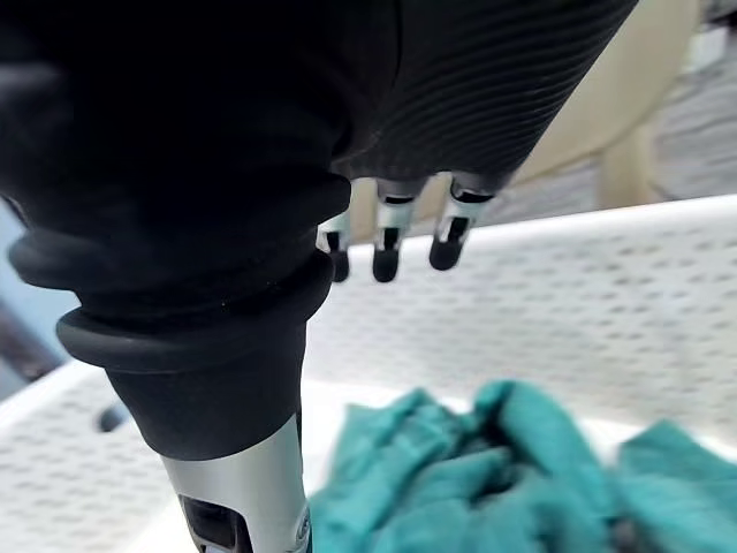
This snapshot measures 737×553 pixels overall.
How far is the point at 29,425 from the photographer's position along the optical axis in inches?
8.69

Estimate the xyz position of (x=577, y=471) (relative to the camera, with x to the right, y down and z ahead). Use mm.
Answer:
(110, 91, 176)

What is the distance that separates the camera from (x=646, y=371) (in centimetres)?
20.3

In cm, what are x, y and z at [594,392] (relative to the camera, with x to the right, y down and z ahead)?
(15.2, 6.5, 22.4)

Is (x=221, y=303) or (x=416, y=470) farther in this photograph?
(x=416, y=470)

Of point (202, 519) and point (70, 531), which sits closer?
point (202, 519)

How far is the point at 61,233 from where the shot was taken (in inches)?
1.73

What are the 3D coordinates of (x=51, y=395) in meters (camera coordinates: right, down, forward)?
(-0.207, 0.070, 0.234)

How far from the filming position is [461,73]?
0.205 ft

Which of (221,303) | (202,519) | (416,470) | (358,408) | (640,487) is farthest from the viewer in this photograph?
(358,408)

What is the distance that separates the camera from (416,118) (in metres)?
0.073

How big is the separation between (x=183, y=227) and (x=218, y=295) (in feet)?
0.039

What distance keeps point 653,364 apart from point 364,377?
0.705 ft

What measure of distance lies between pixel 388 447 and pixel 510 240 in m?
0.153

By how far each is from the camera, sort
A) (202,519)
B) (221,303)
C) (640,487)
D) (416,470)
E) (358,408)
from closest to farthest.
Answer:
(221,303) < (202,519) < (640,487) < (416,470) < (358,408)

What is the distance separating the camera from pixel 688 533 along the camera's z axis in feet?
0.458

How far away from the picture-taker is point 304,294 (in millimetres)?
61

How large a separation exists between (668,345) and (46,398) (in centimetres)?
38.3

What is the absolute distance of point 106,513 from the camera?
0.811 feet

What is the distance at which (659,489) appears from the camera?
0.525ft

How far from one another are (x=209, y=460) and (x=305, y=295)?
37mm

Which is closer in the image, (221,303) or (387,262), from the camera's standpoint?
(221,303)
